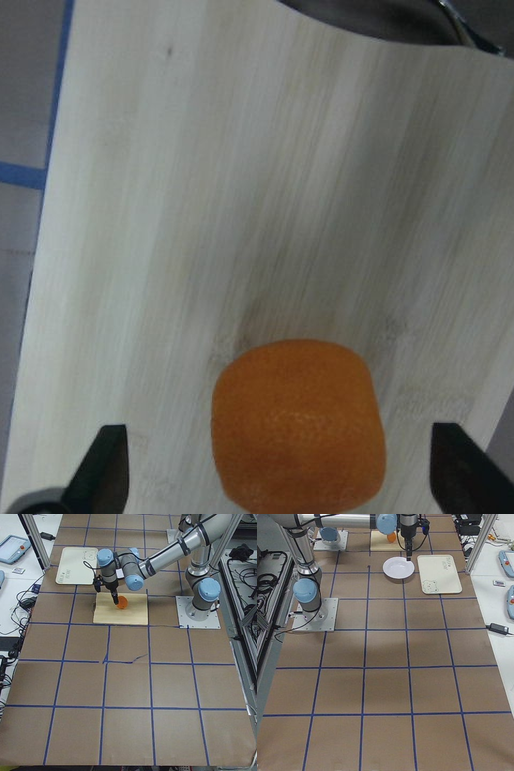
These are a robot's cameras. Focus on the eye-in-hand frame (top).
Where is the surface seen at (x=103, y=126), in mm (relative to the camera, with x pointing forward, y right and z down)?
(219, -69, -58)

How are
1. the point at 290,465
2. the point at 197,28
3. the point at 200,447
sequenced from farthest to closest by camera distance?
the point at 200,447 → the point at 197,28 → the point at 290,465

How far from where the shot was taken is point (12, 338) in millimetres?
252

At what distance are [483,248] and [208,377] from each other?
14.5 centimetres

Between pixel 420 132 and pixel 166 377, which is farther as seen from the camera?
pixel 166 377

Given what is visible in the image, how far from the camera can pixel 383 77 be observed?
21.6 cm

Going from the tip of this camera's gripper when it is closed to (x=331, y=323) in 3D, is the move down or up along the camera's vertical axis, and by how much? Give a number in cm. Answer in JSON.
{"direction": "up", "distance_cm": 2.6}

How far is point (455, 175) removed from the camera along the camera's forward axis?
0.225m

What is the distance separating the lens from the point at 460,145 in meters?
0.222

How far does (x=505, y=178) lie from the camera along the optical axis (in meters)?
0.226

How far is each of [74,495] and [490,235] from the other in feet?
0.663

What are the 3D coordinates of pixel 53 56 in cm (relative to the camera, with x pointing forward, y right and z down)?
(21.8, -9.1, -9.0)

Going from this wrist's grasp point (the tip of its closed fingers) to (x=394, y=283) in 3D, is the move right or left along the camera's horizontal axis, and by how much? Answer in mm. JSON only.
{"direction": "right", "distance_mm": 59}

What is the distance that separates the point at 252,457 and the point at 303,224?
4.07 inches

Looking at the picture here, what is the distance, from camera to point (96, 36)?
21.1 centimetres

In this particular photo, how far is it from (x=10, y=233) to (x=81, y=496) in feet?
0.542

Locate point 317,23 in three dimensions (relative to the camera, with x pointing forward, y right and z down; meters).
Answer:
(0.211, 0.025, -0.098)

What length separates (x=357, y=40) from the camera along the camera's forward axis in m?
0.212

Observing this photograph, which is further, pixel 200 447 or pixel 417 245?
pixel 200 447

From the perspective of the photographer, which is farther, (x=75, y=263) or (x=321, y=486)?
(x=75, y=263)

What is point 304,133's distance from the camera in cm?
22.0

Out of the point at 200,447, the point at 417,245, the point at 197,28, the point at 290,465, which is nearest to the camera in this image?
the point at 290,465

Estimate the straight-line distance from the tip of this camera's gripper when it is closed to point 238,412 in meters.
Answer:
0.033

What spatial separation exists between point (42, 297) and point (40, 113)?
0.284 feet

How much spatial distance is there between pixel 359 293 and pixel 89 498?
159mm

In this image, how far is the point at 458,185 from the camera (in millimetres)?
226

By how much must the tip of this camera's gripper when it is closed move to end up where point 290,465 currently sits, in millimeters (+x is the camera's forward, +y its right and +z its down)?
(19, 6, 17)
